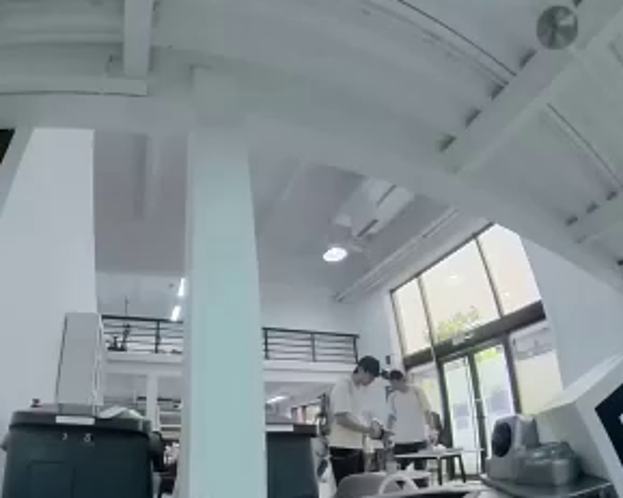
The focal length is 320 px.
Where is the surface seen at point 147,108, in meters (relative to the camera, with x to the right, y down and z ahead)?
(-0.681, -0.678, 1.371)

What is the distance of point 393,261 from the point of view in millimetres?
7217

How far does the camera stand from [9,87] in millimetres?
1035

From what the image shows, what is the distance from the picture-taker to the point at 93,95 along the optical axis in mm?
1230

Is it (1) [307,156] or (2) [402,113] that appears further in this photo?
(2) [402,113]

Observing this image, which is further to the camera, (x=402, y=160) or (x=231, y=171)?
(x=402, y=160)

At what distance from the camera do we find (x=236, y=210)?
1.13m

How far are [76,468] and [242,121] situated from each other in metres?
1.51

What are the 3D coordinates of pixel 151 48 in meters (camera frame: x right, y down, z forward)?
(-0.654, -0.995, 1.392)

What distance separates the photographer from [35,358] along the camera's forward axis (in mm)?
1254

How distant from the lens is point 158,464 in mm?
939

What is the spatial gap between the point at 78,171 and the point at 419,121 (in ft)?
7.96

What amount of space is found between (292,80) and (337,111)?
29.1 centimetres

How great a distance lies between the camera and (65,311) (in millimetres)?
1931

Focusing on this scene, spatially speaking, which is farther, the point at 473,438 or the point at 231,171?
the point at 473,438

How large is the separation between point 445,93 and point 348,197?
13.622 feet

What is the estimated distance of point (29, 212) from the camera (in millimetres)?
1211

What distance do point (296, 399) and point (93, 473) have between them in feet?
20.68

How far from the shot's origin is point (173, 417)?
5.08 meters

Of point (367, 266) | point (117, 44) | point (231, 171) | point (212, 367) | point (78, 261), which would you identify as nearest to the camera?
point (212, 367)

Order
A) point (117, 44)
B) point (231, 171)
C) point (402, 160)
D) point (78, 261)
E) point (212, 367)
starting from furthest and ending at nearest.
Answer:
1. point (78, 261)
2. point (402, 160)
3. point (117, 44)
4. point (231, 171)
5. point (212, 367)

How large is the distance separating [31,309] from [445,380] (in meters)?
6.95

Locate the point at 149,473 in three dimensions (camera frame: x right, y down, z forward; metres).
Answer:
(-0.515, 0.767, 0.843)
